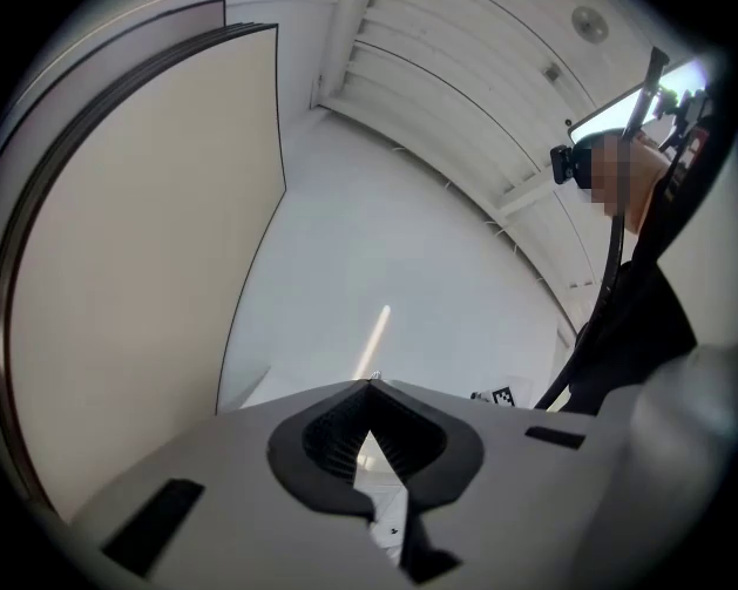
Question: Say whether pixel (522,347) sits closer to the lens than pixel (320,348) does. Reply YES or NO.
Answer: NO.

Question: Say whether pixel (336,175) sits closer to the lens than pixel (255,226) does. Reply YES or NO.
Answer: NO.

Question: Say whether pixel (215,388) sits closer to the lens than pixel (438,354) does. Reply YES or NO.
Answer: YES.

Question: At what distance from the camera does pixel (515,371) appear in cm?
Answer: 158.5 cm.

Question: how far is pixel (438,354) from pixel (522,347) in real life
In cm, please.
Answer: 142.3 cm.

